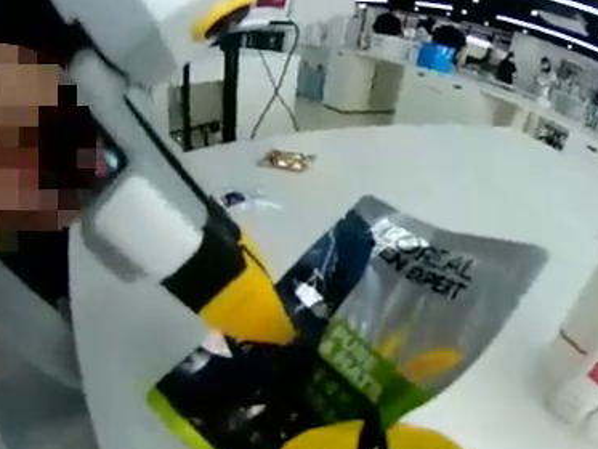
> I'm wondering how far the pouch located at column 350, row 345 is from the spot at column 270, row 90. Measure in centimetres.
206.3cm
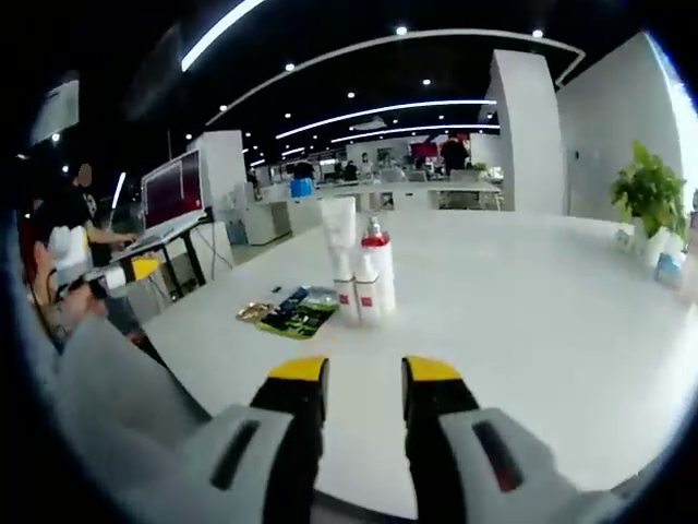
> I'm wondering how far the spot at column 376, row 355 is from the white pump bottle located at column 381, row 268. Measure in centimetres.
11.8cm
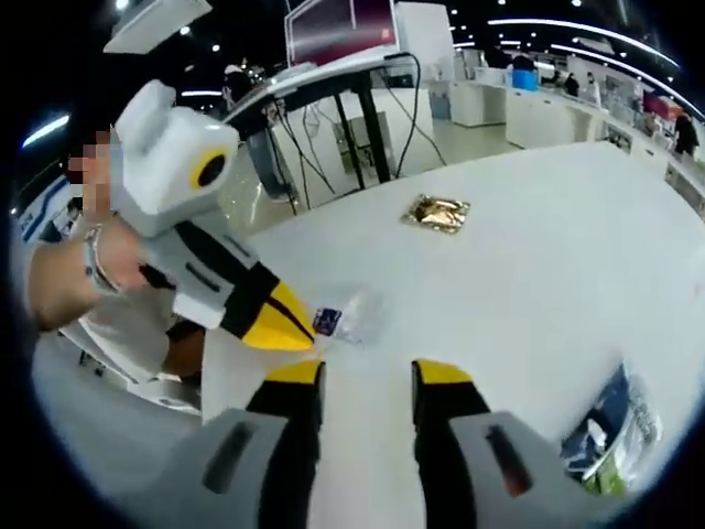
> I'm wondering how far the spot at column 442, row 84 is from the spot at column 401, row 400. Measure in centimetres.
420.9cm
